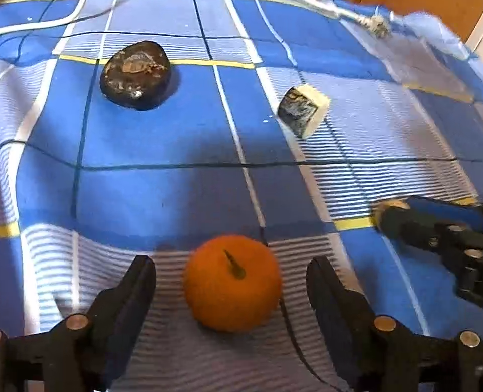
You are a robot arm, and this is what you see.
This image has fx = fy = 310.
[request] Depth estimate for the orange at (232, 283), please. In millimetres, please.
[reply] It's 109 millimetres away.
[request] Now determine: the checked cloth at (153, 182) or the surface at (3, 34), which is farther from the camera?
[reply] The surface at (3, 34).
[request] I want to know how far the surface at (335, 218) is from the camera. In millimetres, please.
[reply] The camera is 173 millimetres from the surface at (335, 218).
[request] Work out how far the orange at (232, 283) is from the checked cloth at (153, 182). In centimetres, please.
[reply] Estimated: 7.6 centimetres.
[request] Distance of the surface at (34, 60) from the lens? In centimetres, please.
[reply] It's roughly 18.6 centimetres from the lens.
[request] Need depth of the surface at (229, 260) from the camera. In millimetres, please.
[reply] Around 113 millimetres.
